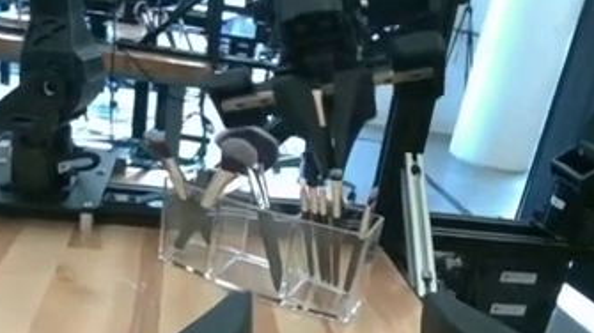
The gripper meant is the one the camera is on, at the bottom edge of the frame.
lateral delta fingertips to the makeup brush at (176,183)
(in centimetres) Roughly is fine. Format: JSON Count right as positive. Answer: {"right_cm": -11}
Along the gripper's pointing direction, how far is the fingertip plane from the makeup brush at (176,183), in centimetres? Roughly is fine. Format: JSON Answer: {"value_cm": 38}
